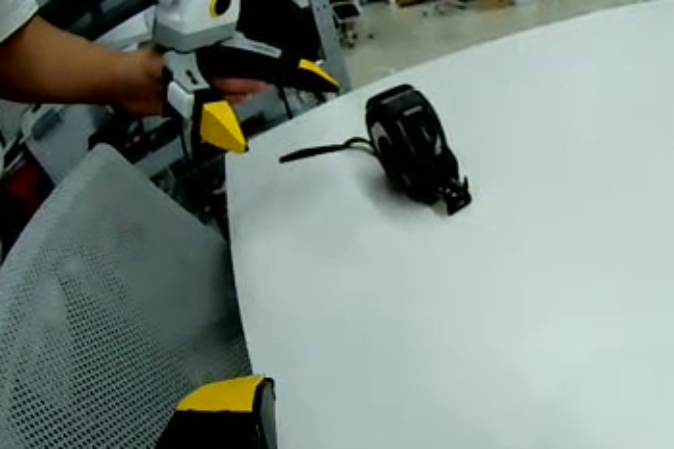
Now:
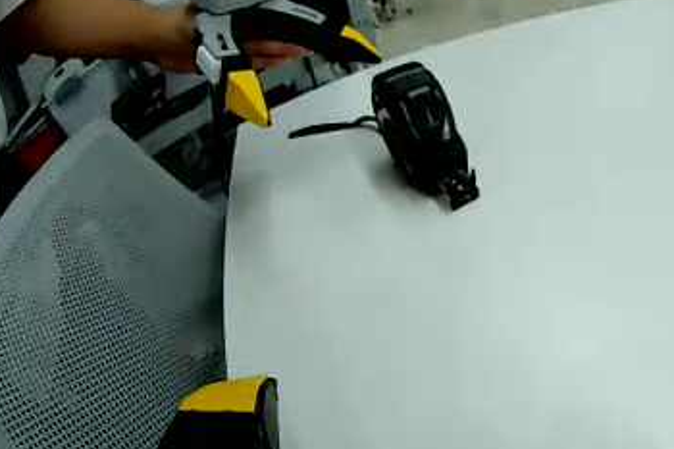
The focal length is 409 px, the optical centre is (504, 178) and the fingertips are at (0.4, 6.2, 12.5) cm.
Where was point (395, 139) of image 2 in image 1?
[392, 155]
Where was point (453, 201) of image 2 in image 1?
[449, 207]
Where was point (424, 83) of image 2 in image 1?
[417, 103]
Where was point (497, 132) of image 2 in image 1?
[483, 145]
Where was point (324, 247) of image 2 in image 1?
[325, 260]
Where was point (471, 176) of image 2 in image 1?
[463, 183]
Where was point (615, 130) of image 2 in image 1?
[590, 136]
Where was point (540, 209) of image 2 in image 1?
[528, 210]
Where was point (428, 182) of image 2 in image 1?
[425, 192]
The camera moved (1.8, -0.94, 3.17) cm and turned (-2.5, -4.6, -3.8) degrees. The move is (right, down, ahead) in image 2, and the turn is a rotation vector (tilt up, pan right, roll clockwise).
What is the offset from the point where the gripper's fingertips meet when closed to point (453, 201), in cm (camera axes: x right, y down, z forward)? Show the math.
Same point in image 1: (449, 207)
Lens distortion: small
Corrected for the turn = (449, 207) rotated by (2.5, 4.6, 3.8) degrees = (481, 186)
Shift in x = 481 - 453 = 28 px
Pixels from centre = 481 - 504 = -23 px
Depth = (focal length · move right - pixels from centre · move ahead) / shift = (409 · 1.8 - (-23) · 3.17) / 28 = (736.2 - (-72.91)) / 28 = 809.11 / 28 = 28.9 cm
Right of the camera = (x - centre x) · depth / focal length = (453 - 504) · 28.9 / 409 = -3.6 cm
Down from the camera = (y - centre y) · depth / focal length = (201 - 178) · 28.9 / 409 = 1.6 cm
Offset = (right, down, depth) - fingertips = (-3.6, 1.6, 28.9) - (0.4, 6.2, 12.5) = (-4.0, -4.6, 16.4) cm
Between the fingers? no
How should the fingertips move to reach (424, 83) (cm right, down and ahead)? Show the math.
Same point in image 1: (417, 103)
Lens distortion: small
Corrected for the turn = (417, 103) rotated by (2.5, 4.6, 3.8) degrees = (456, 81)
Shift in x = 456 - 424 = 32 px
Pixels from centre = 456 - 504 = -48 px
Depth = (focal length · move right - pixels from centre · move ahead) / shift = (409 · 1.8 - (-48) · 3.17) / 32 = (736.2 - (-152.16)) / 32 = 888.36 / 32 = 27.8 cm
Right of the camera ≈ -5.6 cm
Down from the camera ≈ -6.6 cm
Offset = (right, down, depth) - fingertips = (-5.6, -6.6, 27.8) - (0.4, 6.2, 12.5) = (-6.0, -12.8, 15.3) cm
Between the fingers? no
